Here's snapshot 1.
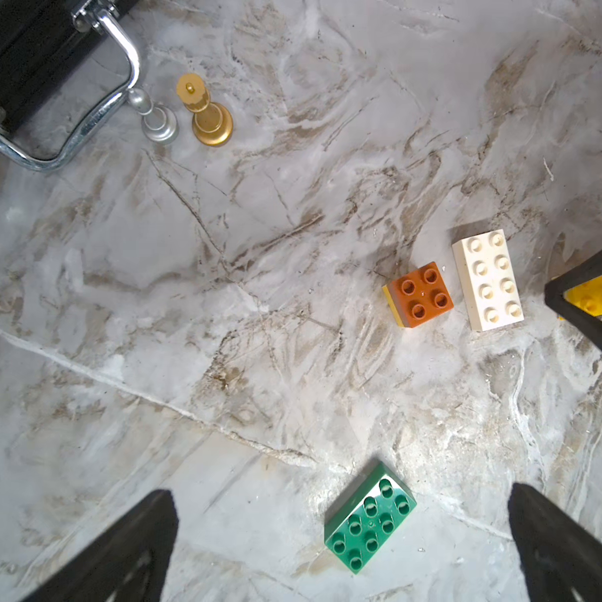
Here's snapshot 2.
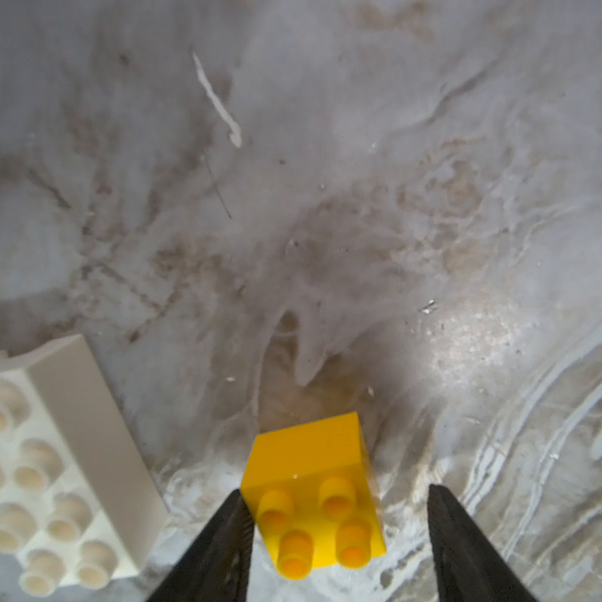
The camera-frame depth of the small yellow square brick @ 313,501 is 9 cm.
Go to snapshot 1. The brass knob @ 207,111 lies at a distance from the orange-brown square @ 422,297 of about 19 cm.
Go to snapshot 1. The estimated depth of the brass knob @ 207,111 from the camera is 23 cm.
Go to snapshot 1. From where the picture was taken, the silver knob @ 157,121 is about 24 cm away.
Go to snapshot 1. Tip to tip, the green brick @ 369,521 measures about 7 cm.
